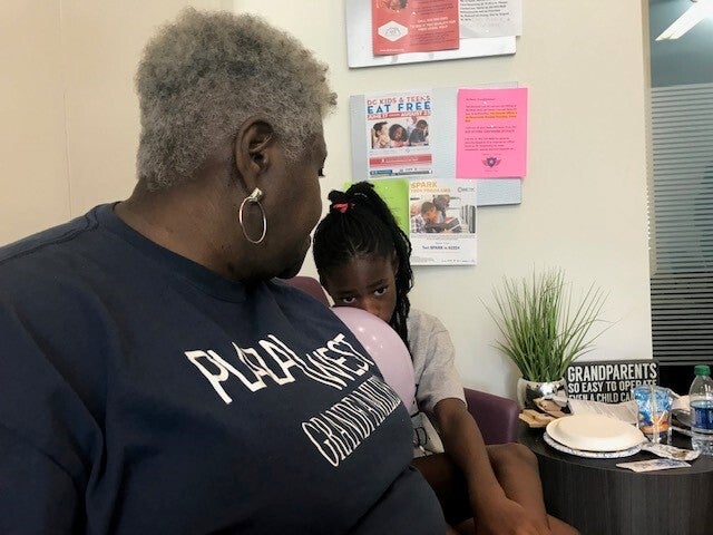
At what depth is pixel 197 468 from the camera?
0.56 meters

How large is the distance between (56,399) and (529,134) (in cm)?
179

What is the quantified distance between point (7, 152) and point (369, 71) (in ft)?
4.25

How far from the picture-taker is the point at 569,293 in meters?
2.01

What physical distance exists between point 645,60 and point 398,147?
37.7 inches

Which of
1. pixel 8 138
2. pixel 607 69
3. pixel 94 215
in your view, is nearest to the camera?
pixel 94 215

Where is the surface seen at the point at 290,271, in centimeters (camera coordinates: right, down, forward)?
(-10, 1, 85)

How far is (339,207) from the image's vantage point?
1555 mm

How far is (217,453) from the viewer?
1.87 ft

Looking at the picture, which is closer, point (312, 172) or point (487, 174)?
point (312, 172)

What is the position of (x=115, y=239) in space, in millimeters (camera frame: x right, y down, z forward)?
(-279, -33, 678)

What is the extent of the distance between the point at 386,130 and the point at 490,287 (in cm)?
65

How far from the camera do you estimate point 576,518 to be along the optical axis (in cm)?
150

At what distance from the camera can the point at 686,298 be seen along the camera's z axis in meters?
2.20

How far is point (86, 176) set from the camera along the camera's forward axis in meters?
1.31

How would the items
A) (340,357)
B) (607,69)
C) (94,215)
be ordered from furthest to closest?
(607,69) → (340,357) → (94,215)

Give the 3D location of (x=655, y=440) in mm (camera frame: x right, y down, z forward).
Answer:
(785, 454, 1536)

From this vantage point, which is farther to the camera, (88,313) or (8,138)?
(8,138)

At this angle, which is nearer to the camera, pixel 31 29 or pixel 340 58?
pixel 31 29

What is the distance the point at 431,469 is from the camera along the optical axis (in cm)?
112

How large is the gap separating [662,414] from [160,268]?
4.68 feet

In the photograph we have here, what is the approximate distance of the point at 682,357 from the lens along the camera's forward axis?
87.4 inches

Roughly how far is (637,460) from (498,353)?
25.8 inches
